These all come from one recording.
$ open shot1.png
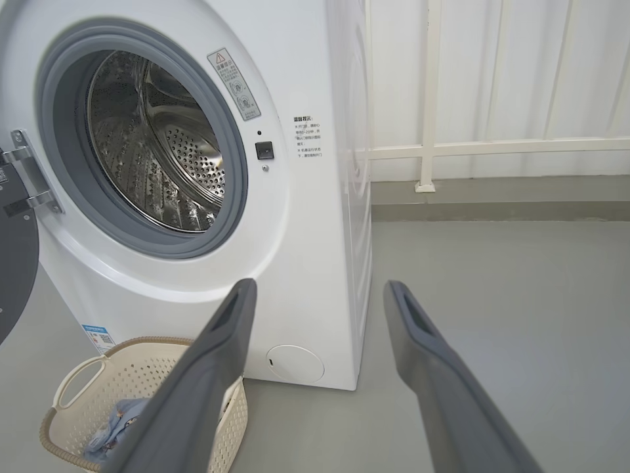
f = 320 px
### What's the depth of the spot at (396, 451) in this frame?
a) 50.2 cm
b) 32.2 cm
a)

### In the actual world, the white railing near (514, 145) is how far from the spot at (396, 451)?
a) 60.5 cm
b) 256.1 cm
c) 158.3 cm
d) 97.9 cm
d)

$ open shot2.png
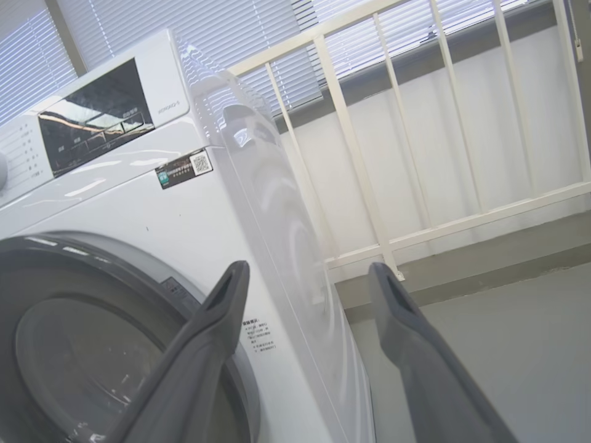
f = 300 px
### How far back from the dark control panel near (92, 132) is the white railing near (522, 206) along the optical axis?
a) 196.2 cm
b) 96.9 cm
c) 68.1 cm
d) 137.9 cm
c)

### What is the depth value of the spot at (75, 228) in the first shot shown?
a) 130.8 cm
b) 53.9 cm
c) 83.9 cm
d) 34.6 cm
b)

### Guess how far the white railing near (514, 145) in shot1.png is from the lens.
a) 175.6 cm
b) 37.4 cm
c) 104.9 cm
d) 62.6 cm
c)

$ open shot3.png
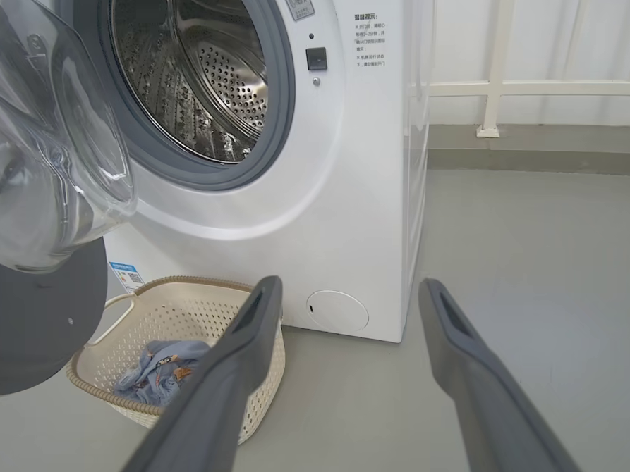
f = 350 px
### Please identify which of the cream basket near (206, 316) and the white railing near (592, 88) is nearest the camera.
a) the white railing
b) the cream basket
b)

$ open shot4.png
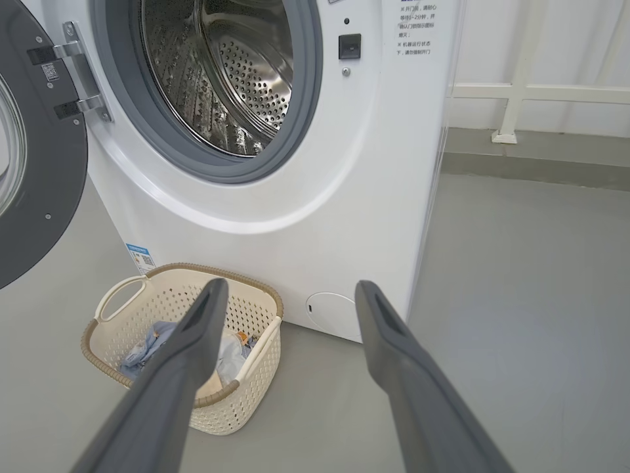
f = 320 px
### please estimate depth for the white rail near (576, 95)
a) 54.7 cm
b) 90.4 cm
b)

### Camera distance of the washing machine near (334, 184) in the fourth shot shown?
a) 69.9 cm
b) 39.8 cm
b)

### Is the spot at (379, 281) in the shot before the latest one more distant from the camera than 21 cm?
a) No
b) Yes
b)

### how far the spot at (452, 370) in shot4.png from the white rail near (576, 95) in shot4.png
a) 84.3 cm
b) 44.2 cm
a)

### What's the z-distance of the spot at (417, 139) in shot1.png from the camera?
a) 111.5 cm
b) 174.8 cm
a)

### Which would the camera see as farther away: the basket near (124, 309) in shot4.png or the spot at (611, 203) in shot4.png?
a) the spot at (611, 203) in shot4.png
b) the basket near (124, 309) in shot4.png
a)

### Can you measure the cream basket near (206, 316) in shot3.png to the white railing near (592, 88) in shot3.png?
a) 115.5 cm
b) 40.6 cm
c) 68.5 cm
a)

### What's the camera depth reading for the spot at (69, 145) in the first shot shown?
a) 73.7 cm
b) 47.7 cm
b)

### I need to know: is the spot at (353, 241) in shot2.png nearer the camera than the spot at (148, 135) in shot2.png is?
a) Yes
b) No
b)

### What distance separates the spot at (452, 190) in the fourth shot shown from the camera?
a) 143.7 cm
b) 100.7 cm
b)

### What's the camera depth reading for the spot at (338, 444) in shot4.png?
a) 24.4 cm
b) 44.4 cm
b)

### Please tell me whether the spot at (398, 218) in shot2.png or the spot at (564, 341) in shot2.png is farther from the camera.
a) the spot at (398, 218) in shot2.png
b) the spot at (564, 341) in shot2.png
a)

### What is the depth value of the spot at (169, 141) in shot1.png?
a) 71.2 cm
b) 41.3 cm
a)

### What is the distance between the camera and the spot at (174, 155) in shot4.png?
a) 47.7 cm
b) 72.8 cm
a)

